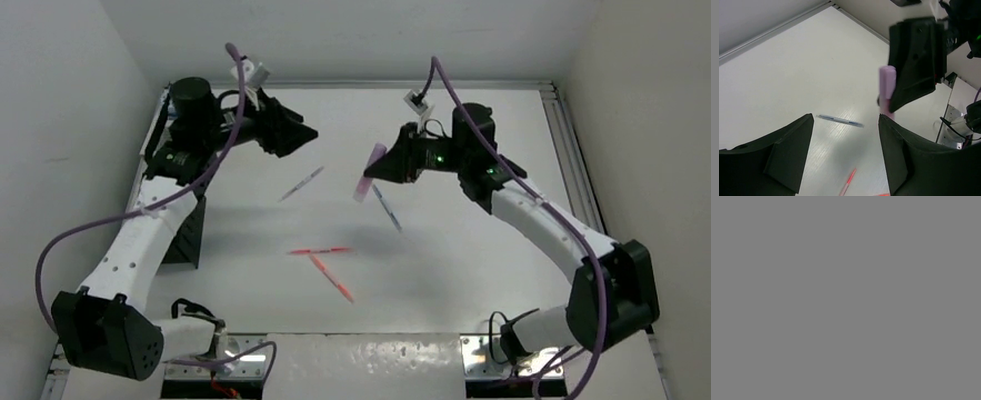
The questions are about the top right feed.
Which of point (838,29) and the marker at (886,91) is the camera farther from?
point (838,29)
i need the depth for point (815,16)
Report lengths in cm.
about 71 cm
Less than 17 cm between the lens and point (817,175)? Answer yes or no.
no
Point (878,25) further away than point (845,71)? Answer yes or no.
yes
I want to know how far point (959,89) is from the camera. Report lengths in cm.
about 72 cm
The marker at (886,91) is how far from point (959,89), in cm?
about 68 cm
